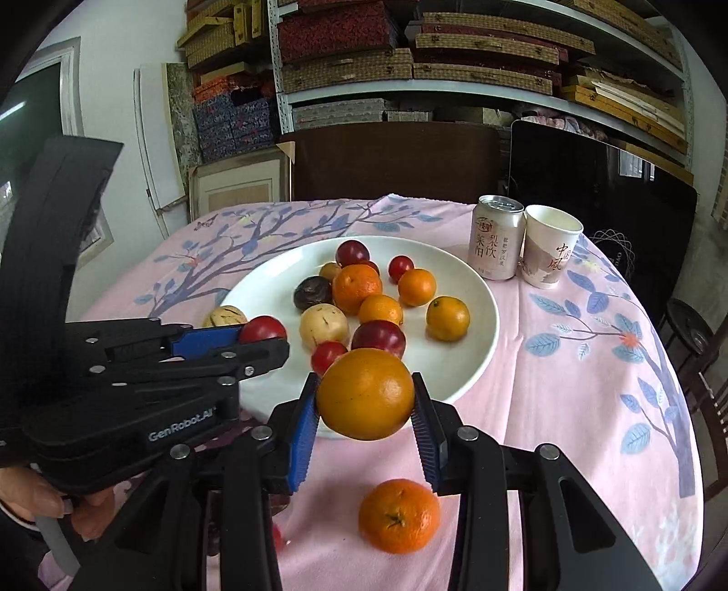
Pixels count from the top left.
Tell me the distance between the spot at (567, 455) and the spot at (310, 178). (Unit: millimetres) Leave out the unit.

1209

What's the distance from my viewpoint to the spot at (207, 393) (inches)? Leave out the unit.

3.2

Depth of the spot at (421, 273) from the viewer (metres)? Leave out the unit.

0.260

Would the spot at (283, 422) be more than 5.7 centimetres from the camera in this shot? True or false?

true

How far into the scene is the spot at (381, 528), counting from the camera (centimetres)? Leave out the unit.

10.5

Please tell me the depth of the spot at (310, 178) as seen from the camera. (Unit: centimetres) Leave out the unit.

108.0

